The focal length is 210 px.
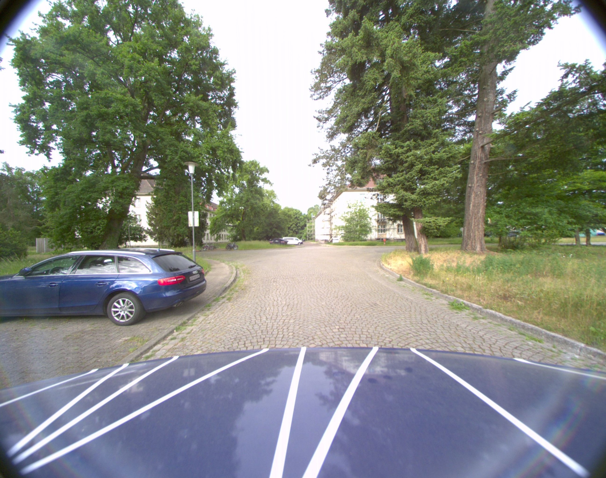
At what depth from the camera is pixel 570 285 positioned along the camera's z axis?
5.95 meters

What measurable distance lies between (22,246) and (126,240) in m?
20.4

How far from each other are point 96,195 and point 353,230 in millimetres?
34590

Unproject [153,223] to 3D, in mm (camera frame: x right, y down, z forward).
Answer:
(-25817, -3027, 36411)

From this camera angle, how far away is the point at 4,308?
3942mm

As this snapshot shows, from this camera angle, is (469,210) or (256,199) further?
(256,199)

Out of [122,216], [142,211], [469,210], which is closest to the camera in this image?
[469,210]

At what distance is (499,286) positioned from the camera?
5.18 m

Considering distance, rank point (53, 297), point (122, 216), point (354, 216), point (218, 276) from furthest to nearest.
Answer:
point (354, 216) → point (122, 216) → point (218, 276) → point (53, 297)

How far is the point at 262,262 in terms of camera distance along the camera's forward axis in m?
15.4

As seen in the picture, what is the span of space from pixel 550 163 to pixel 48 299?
61.8 feet

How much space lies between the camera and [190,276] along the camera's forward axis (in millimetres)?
4922

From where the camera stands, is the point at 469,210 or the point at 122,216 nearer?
the point at 469,210

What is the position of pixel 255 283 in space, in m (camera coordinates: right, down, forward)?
(-1.89, 1.67, 8.33)

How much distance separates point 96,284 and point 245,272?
7.28 metres

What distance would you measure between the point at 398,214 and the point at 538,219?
5.82m

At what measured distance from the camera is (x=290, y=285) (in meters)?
7.66

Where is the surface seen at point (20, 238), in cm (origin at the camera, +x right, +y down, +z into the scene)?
(-2504, -25, 1878)

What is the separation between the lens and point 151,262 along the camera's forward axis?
437 centimetres

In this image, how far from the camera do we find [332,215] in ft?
203

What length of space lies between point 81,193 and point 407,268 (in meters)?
22.0

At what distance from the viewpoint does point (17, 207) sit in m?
61.9
